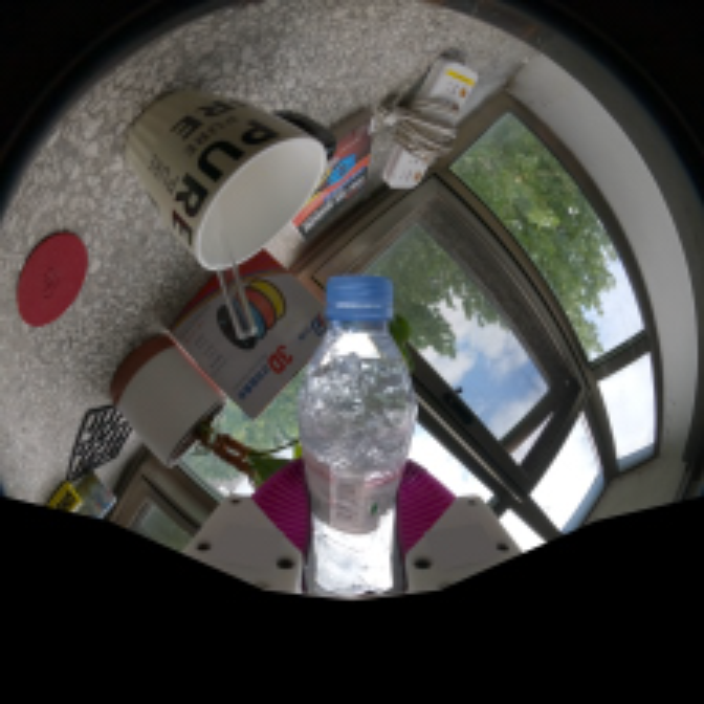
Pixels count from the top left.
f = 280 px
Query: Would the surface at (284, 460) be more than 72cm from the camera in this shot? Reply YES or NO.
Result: NO
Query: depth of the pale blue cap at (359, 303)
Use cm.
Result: About 10.5cm
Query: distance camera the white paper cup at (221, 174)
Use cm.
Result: About 8.2cm
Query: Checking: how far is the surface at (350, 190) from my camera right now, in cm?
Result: About 50.3cm
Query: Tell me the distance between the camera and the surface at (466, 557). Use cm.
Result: About 6.1cm
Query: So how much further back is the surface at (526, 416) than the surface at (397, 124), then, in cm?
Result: About 52.6cm
